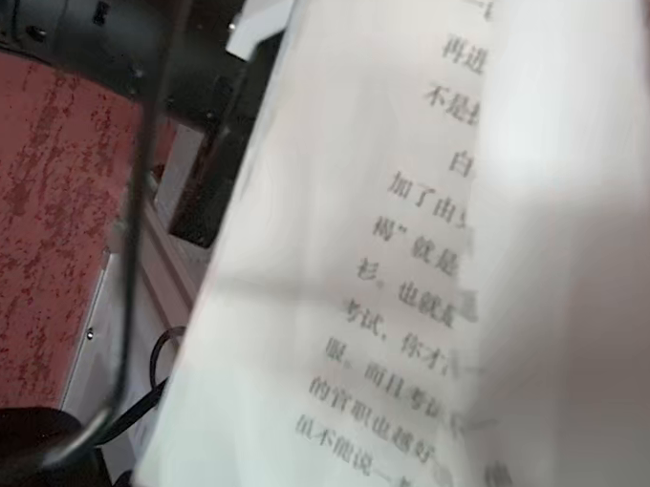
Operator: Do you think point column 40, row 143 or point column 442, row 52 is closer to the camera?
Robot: point column 442, row 52
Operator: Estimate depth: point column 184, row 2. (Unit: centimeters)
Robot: 16.8cm
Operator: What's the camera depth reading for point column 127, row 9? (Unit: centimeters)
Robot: 17.0cm
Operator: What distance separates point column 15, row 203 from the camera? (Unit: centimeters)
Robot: 54.3cm
